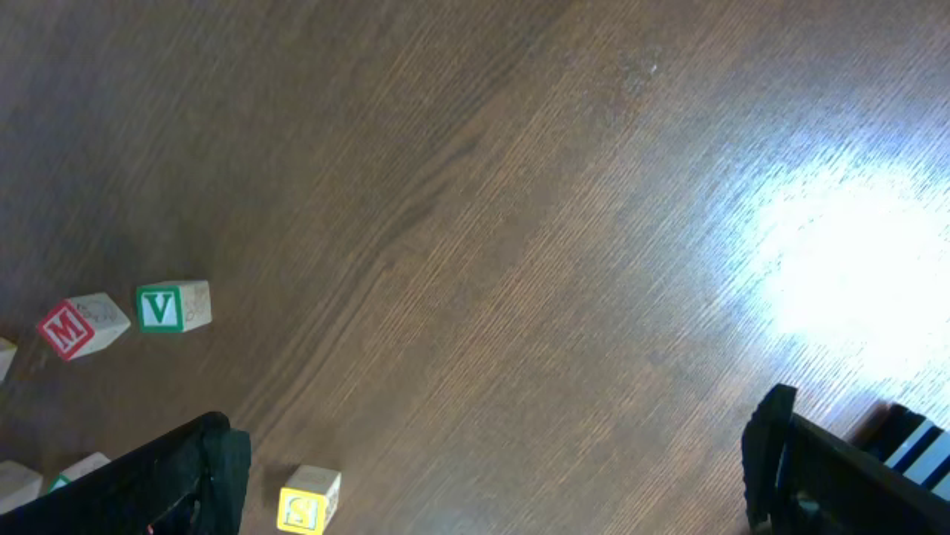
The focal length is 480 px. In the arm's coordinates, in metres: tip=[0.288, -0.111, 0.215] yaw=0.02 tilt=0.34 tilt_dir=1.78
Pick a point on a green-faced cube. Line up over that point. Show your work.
Green-faced cube: pixel (172, 303)
Where the gripper would land: (495, 286)
Offset right in the picture ≈ -0.203 m
Offset up in the picture ≈ -0.010 m
Picture right, in the arm's axes = (cos(yaw), sin(yaw)) = (cos(0.02), sin(0.02)) = (1.000, 0.020)
Picture up, in the arm's axes = (-sin(yaw), cos(yaw)) = (-0.020, 1.000)
Move = offset right × picture right + offset up × picture up = -0.203 × (1.000, 0.020) + (-0.010) × (-0.020, 1.000) = (-0.203, -0.014) m
Goal = tip + move = (0.288, -0.111) + (-0.203, -0.014) = (0.085, -0.125) m
Length of the move = √((-0.203)² + (-0.014)²) = 0.203 m
Lined up before moving (within 0.02 m)? 0.203 ≥ 0.02, so no
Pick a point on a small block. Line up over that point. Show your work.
Small block: pixel (312, 489)
Where the gripper would land: (495, 286)
Offset right in the picture ≈ -0.119 m
Offset up in the picture ≈ -0.134 m
Picture right, in the arm's axes = (cos(yaw), sin(yaw)) = (cos(0.02), sin(0.02)) = (1.000, 0.020)
Picture up, in the arm's axes = (-sin(yaw), cos(yaw)) = (-0.020, 1.000)
Move = offset right × picture right + offset up × picture up = -0.119 × (1.000, 0.020) + (-0.134) × (-0.020, 1.000) = (-0.116, -0.136) m
Goal = tip + move = (0.288, -0.111) + (-0.116, -0.136) = (0.172, -0.247) m
Length of the move = √((-0.116)² + (-0.136)²) = 0.179 m
Lined up before moving (within 0.02 m)? 0.179 ≥ 0.02, so no
